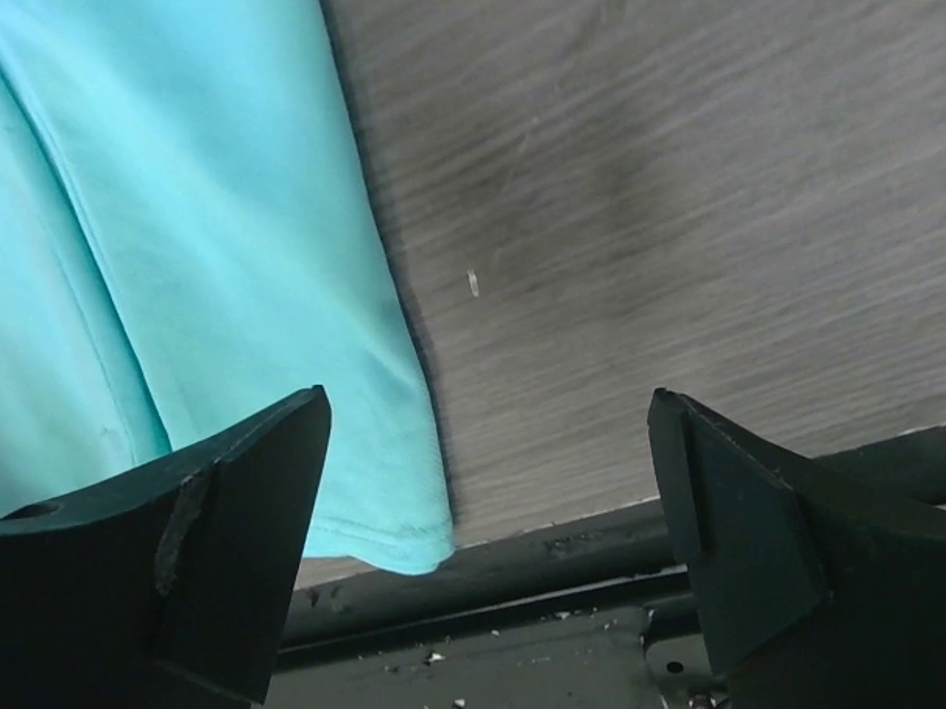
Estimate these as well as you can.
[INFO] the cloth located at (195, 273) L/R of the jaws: left
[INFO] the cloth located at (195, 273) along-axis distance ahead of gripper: 6.8 centimetres
